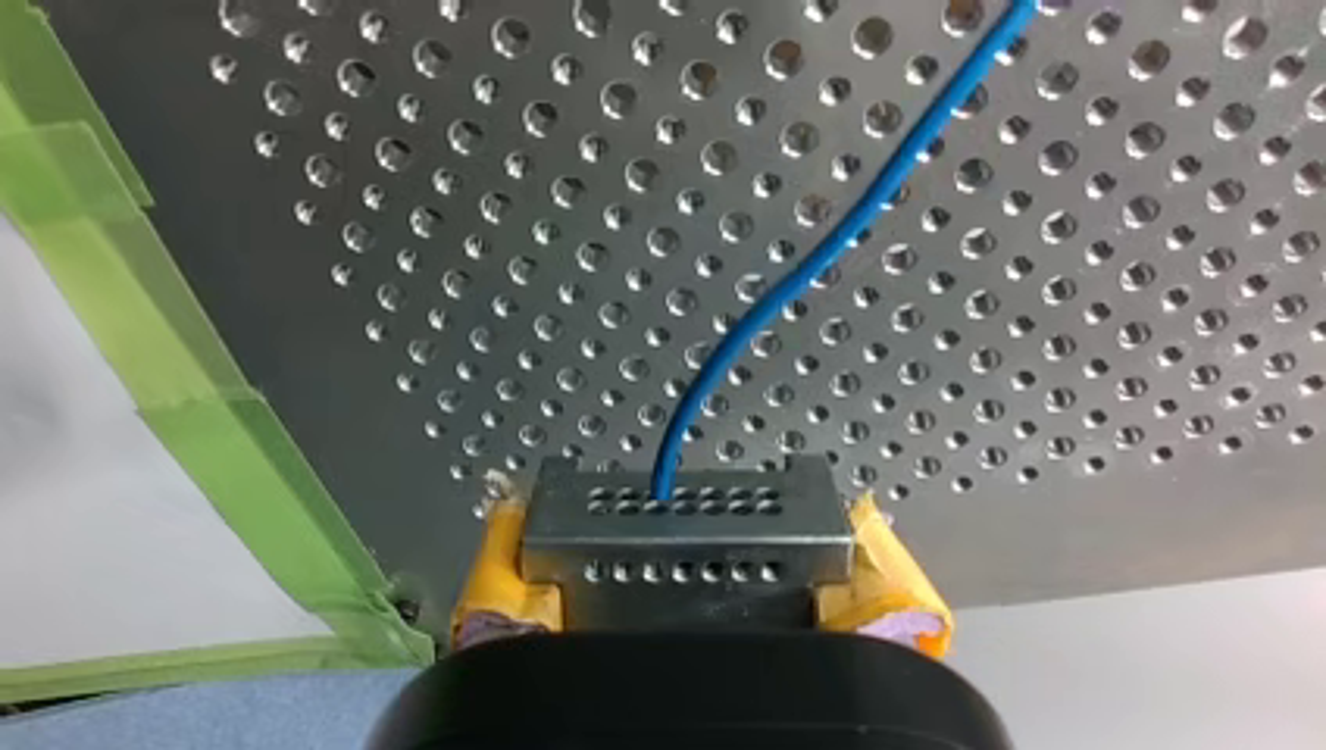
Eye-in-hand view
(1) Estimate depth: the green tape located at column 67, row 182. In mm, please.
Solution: 253 millimeters
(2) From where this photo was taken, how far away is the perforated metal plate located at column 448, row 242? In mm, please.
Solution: 259 millimeters
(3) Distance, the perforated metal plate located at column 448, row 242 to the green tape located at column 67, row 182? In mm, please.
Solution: 102 millimeters
